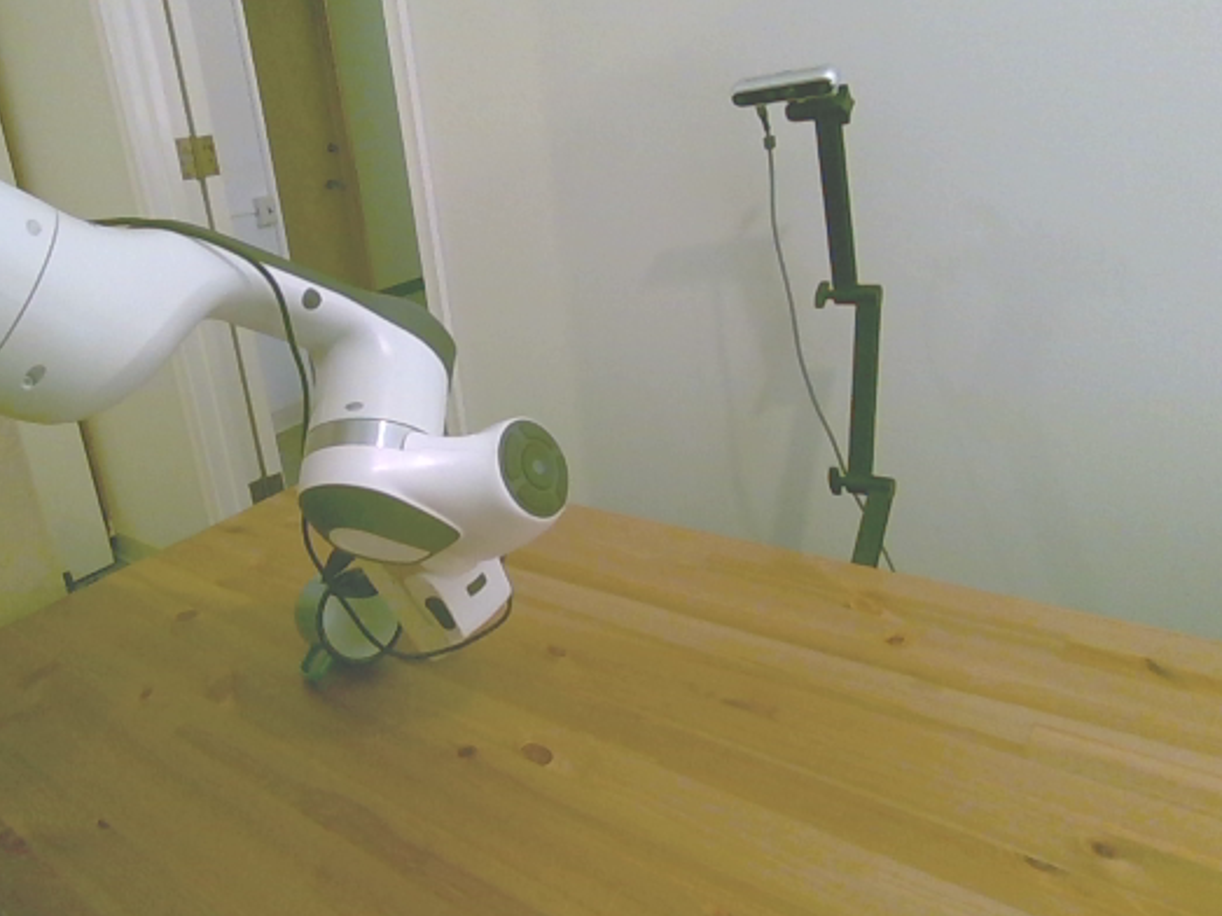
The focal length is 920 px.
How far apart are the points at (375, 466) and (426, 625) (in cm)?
23.4
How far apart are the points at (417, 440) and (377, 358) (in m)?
0.065
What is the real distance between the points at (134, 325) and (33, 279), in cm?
5.4
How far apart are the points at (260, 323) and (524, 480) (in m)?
0.203
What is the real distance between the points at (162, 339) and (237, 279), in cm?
7.9
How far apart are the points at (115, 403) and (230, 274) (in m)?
0.105
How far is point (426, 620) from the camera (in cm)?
75.9
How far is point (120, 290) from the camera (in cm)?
46.6
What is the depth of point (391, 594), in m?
0.778
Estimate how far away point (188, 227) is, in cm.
54.2
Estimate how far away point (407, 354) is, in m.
0.632
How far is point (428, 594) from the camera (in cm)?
70.6
